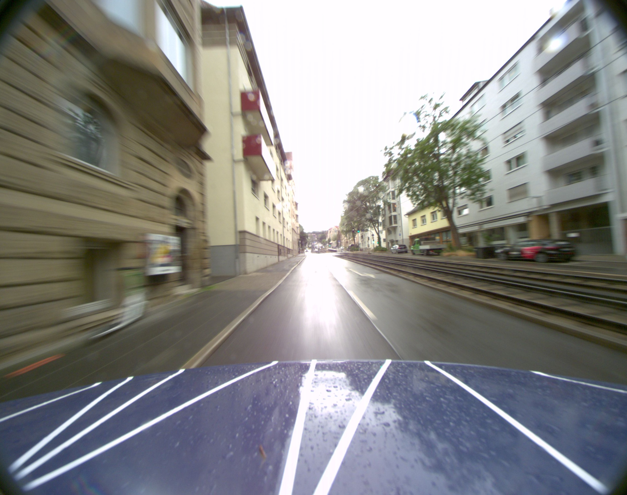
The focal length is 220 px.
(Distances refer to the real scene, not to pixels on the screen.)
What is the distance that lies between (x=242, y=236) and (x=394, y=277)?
891 cm

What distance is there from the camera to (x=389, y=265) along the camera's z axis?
1818 centimetres

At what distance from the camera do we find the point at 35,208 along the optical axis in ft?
11.3

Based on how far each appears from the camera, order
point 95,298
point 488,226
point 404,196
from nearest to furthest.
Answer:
point 95,298 → point 488,226 → point 404,196

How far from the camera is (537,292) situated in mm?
6910

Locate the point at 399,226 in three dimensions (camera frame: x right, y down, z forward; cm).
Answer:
(1852, -523, 4832)

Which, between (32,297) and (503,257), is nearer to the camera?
(32,297)

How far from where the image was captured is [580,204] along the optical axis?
50.5ft

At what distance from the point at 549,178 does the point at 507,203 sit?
379cm

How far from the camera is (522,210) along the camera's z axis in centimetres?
1930

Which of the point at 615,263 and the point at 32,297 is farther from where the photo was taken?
the point at 615,263

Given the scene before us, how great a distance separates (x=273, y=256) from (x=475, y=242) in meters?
23.9

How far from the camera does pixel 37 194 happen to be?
11.4 feet

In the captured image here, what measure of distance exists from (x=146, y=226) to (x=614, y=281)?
14.7 meters

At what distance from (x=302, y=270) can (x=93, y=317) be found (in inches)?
501

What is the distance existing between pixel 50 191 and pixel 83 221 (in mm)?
660

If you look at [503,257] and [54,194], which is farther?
[503,257]

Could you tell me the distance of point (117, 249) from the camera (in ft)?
16.4

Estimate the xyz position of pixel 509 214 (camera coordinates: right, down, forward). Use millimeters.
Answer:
(18219, -3324, 20588)

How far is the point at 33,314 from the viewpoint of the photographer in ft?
10.9

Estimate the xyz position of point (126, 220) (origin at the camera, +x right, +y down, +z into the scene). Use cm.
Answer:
(-436, -68, 510)

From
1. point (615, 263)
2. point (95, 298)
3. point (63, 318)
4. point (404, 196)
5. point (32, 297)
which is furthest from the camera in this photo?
point (404, 196)

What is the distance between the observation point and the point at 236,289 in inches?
360
